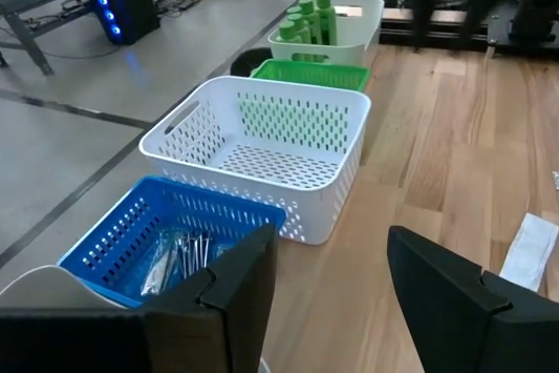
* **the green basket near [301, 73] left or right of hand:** left
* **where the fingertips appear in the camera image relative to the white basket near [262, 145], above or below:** below
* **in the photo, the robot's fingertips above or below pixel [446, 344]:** above
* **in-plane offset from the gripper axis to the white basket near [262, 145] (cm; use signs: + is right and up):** [-6.5, -4.3]
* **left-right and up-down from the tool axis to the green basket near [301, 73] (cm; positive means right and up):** [-1.7, 4.3]
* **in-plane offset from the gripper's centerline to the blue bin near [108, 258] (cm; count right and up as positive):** [-18.2, -10.4]
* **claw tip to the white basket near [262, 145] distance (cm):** 33.4
